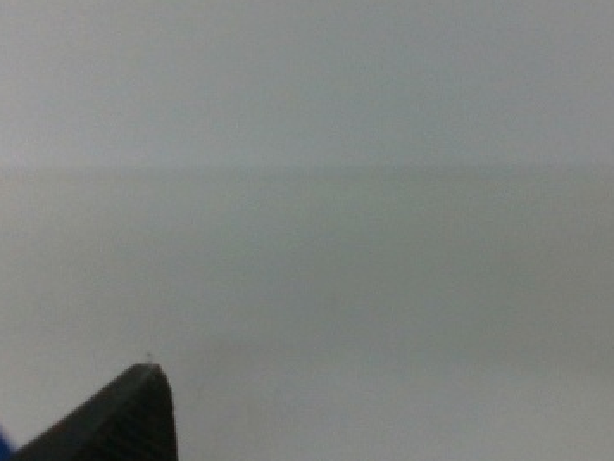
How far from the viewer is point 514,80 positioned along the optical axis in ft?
1.868

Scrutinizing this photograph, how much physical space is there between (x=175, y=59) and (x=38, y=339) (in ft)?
0.767

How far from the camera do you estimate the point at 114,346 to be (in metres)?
0.570

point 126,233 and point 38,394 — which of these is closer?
point 38,394

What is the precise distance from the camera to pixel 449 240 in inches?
23.33

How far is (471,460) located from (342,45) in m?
0.308

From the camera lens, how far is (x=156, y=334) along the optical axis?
1.883 feet

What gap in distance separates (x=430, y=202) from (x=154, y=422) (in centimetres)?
53.2

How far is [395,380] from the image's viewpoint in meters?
0.511

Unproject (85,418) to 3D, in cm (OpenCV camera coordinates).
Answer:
(-2.7, 2.3, 10.0)

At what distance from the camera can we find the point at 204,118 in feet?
2.166

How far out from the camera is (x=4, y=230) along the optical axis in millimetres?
680

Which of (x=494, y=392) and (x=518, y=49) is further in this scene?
(x=518, y=49)

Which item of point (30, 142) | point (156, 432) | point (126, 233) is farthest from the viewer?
point (30, 142)

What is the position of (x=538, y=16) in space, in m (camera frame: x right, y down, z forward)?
(0.161, -0.149, 0.530)

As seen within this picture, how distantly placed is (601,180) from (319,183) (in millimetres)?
231

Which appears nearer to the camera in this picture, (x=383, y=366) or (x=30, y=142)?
(x=383, y=366)

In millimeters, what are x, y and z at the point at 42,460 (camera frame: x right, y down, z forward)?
(-29, 25, 90)

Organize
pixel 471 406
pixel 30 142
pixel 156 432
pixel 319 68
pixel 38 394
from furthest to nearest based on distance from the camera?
pixel 30 142 > pixel 319 68 > pixel 38 394 > pixel 471 406 > pixel 156 432

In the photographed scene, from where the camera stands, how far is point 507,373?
1.637 feet

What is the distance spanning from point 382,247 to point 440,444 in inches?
6.91

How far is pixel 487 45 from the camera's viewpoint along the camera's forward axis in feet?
1.819

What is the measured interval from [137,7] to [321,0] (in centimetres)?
14.3
